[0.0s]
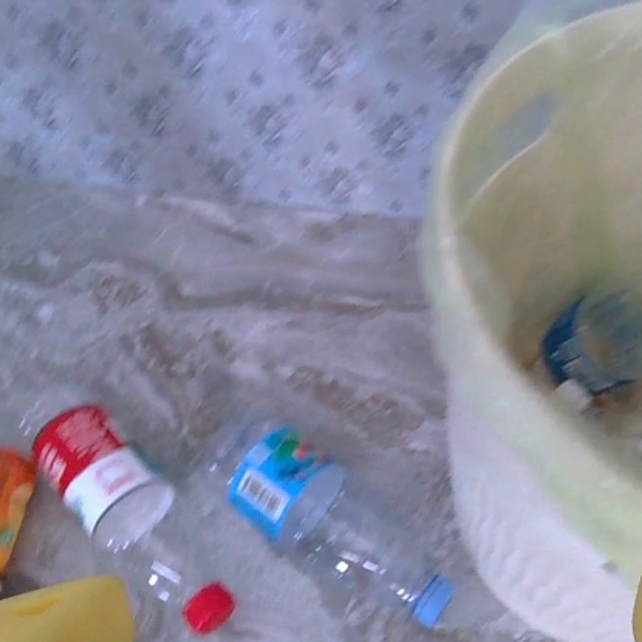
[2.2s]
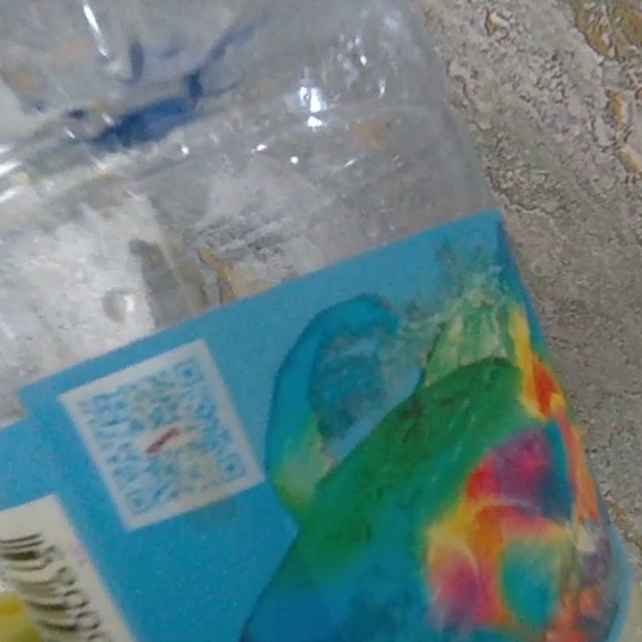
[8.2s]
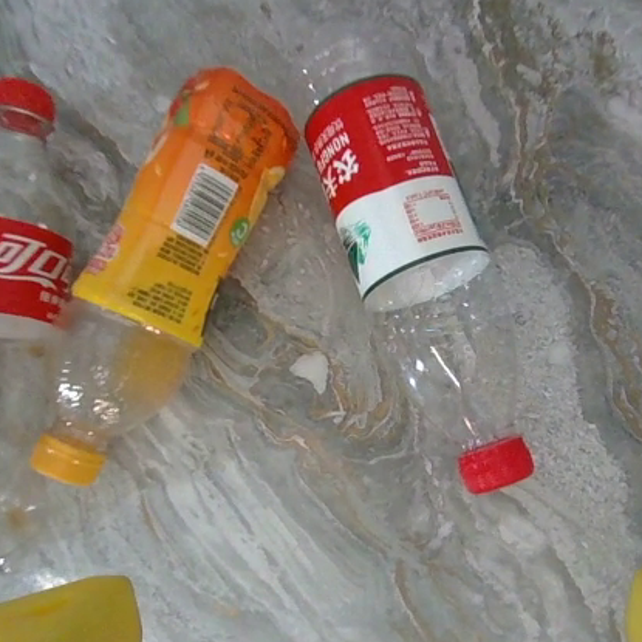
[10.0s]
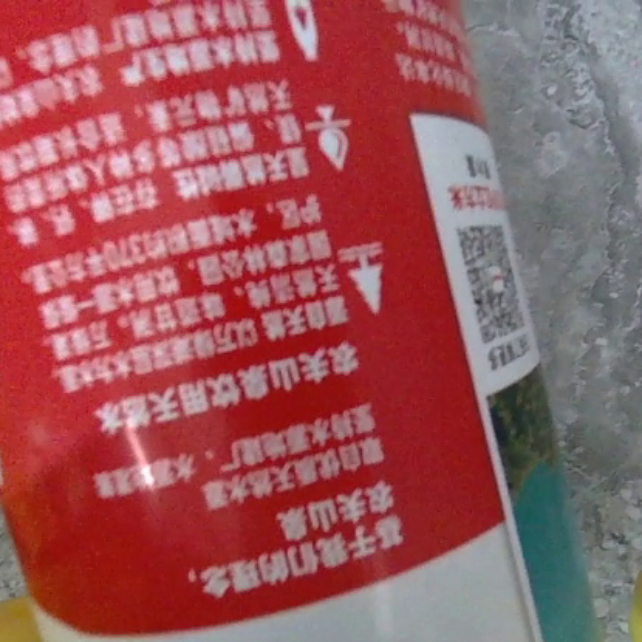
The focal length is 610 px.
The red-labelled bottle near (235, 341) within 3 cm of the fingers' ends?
No.
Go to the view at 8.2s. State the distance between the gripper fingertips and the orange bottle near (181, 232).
Distance is 22.1 cm.
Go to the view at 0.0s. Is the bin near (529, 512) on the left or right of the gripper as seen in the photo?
The bin near (529, 512)? right.
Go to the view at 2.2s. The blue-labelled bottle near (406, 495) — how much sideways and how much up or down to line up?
0.1 cm to the right and 4.1 cm up.
